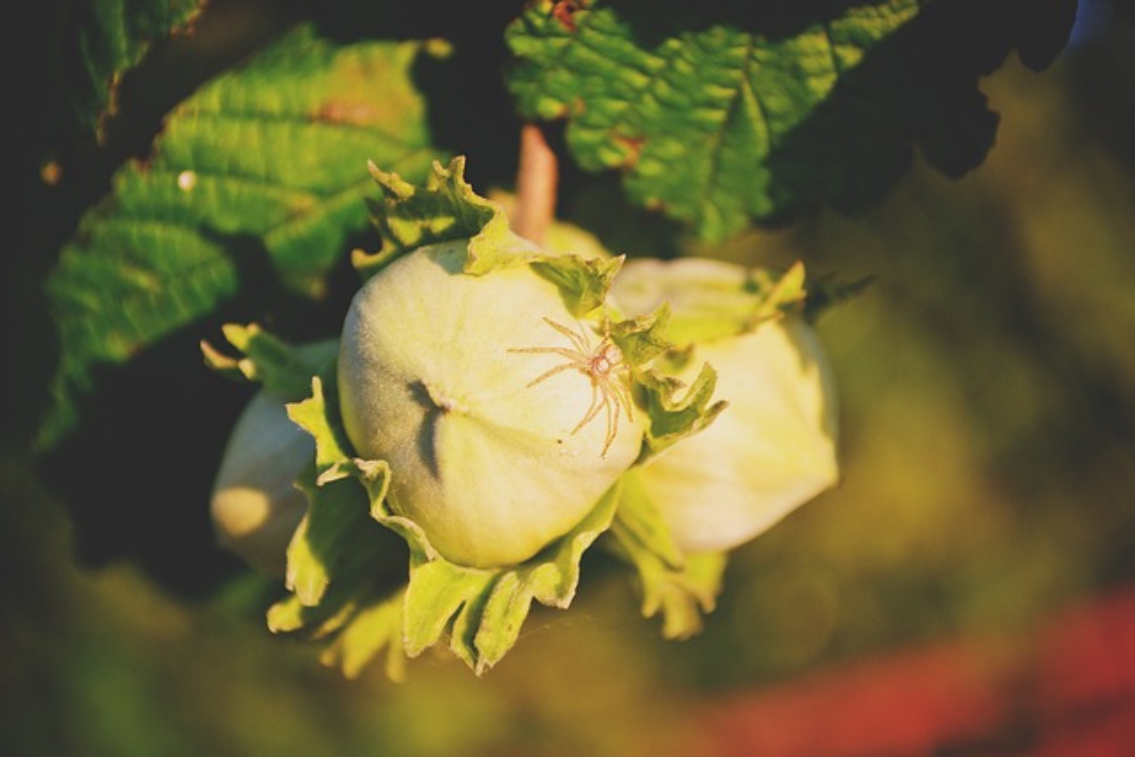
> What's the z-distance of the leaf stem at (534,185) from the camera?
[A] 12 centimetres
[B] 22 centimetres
[A]
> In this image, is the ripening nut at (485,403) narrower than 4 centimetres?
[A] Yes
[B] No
[A]
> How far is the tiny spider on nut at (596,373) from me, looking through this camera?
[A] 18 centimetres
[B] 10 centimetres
[B]
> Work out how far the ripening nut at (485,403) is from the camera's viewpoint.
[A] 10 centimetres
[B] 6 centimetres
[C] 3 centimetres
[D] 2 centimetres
[A]
